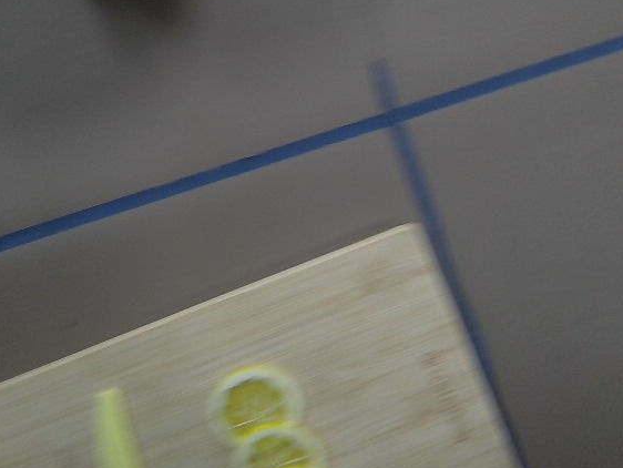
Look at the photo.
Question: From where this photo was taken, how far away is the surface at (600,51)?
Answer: Approx. 14.6 inches

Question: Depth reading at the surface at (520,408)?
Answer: Approx. 14.7 inches

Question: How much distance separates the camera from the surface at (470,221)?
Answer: Approx. 14.5 inches

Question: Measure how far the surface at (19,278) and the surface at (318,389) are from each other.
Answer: Approx. 8.5 inches

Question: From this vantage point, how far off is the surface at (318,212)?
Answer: Approx. 14.1 inches

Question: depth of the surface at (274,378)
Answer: Approx. 13.4 inches

